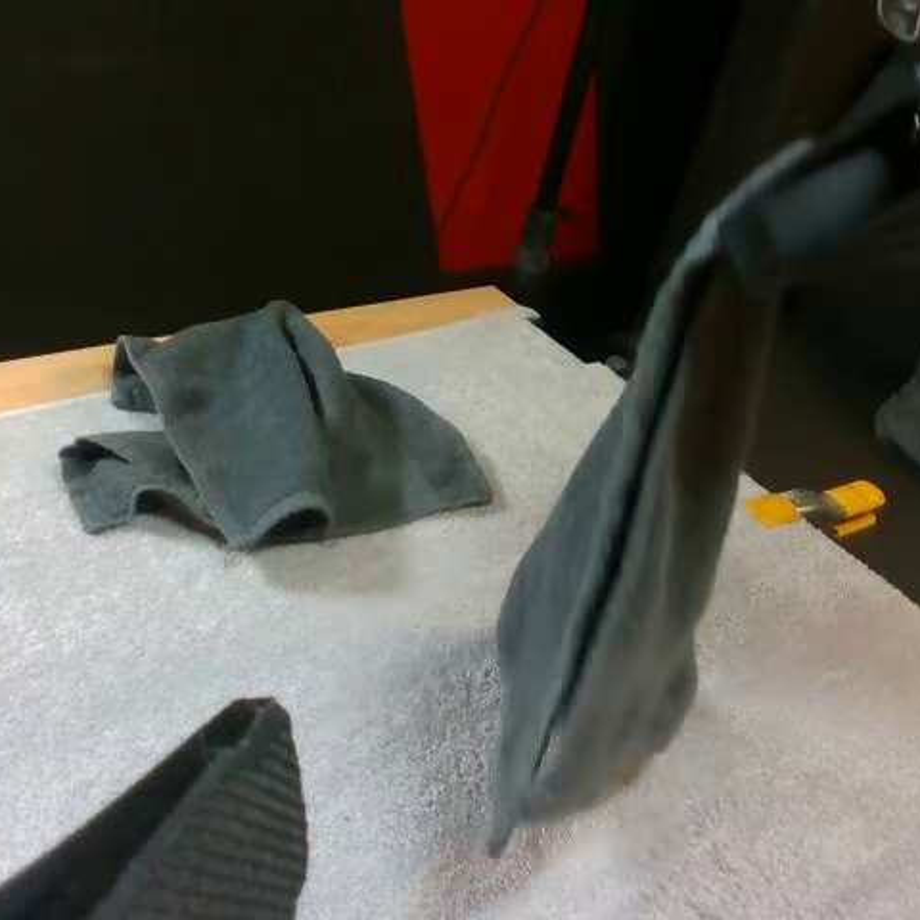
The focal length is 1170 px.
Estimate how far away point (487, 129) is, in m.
1.583
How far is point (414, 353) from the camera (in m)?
0.848
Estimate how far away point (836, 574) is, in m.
0.775
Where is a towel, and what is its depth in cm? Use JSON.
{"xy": [282, 449], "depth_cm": 64.8}
